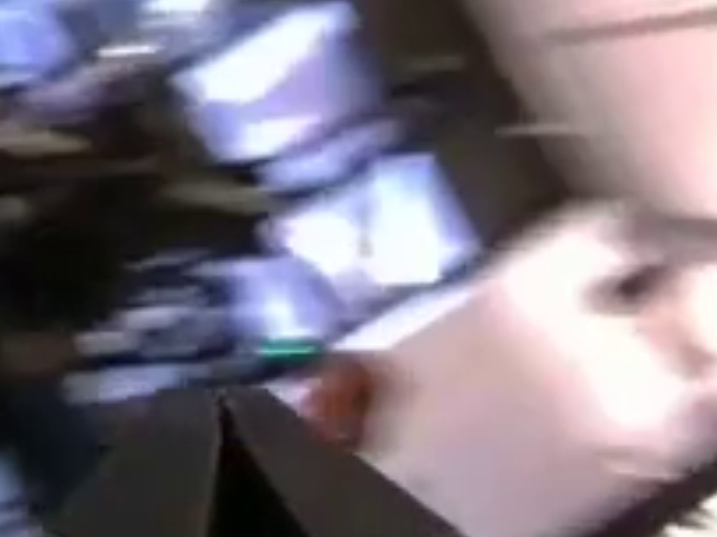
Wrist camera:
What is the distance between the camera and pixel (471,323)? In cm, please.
345.1 centimetres.

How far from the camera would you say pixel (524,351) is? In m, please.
3.474 metres.

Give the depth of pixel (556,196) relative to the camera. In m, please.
3.618 metres.

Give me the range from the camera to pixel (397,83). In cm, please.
349.2 centimetres.

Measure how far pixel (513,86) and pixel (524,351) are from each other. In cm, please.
79.6 centimetres.

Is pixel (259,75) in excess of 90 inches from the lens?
Yes.

